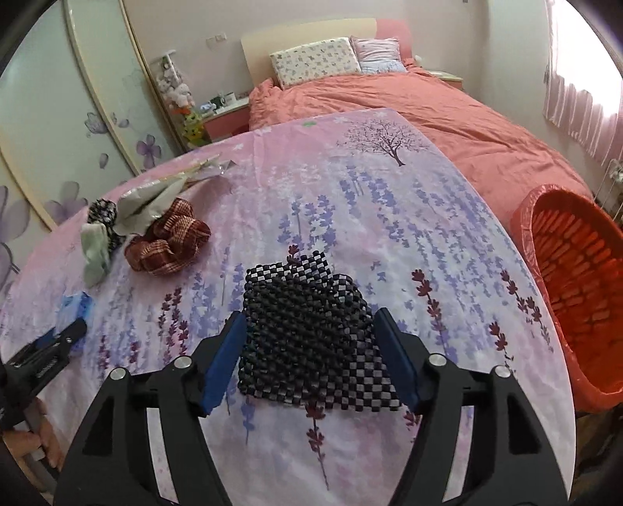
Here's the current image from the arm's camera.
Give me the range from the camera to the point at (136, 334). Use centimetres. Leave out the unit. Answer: 15.4
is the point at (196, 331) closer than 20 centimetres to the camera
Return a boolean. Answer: True
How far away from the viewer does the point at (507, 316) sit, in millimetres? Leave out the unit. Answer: 114
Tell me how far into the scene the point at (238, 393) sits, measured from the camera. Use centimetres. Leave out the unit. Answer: 12.0
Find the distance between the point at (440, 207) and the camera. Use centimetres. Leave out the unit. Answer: 18.2
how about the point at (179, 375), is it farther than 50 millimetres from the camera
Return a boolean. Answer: True
